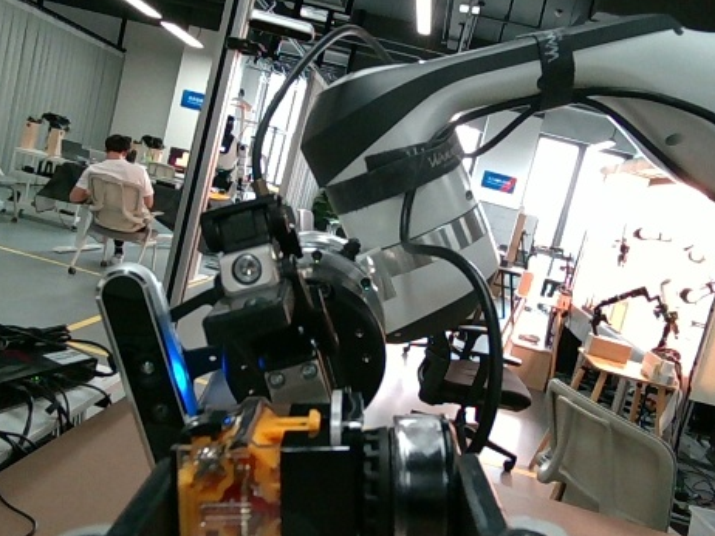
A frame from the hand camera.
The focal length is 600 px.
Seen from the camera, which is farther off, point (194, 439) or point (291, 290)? point (291, 290)
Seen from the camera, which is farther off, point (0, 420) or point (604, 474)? point (604, 474)
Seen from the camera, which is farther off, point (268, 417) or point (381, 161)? point (381, 161)
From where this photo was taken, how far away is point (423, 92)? 392 mm
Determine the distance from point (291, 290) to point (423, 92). 182 mm
